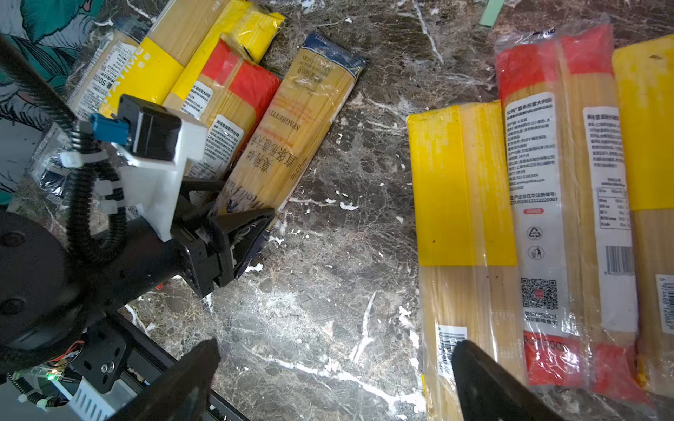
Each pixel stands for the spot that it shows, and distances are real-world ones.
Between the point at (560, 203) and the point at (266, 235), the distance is 282mm.
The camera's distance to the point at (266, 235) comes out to 284mm.
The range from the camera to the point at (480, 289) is 196mm.
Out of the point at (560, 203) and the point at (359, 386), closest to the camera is the point at (560, 203).
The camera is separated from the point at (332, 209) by 271mm.
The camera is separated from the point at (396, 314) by 240mm.
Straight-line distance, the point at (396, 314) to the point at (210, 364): 190mm.
